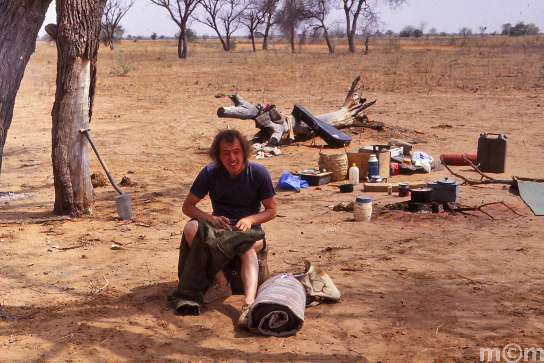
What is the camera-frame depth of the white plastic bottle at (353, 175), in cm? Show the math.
Edges: (353, 162), (353, 185)
Real span across the view ≈ 29.4 cm
Apparent span = 185 - 162 = 23 px
Focal length ≈ 550 px
Distance = focal length · real span / apparent span = 550 · 29.4 / 23 = 703.0 cm
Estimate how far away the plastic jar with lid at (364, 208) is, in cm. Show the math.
Edges: (362, 196), (362, 221)
Real span across the view ≈ 25.3 cm
Apparent span = 221 - 196 = 25 px
Distance = focal length · real span / apparent span = 550 · 25.3 / 25 = 556.6 cm
